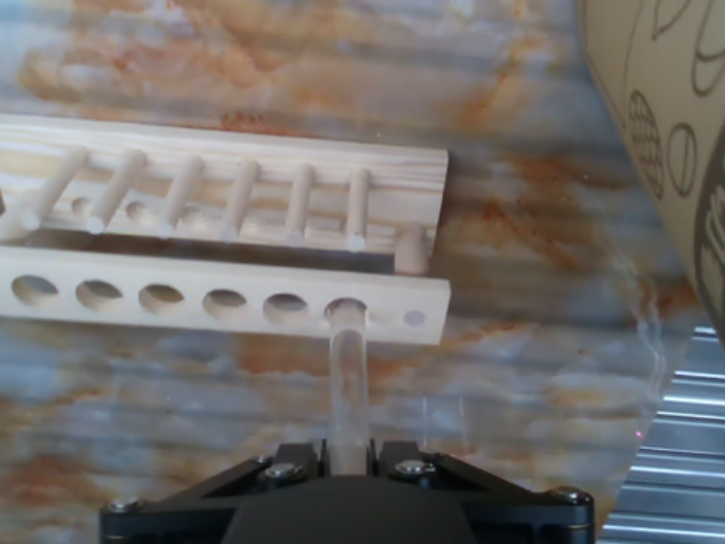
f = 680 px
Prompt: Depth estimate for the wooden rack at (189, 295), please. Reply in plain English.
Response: 32 cm, roughly.

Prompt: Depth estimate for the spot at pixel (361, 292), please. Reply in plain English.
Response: 32 cm, roughly.

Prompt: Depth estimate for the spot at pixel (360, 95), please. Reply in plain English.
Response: 34 cm, roughly.

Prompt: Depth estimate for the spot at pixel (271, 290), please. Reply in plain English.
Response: 32 cm, roughly.

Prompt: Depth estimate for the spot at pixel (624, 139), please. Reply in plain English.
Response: 25 cm, roughly.

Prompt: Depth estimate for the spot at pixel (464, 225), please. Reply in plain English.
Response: 39 cm, roughly.

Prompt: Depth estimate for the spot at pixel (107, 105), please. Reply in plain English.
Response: Close to 35 cm.

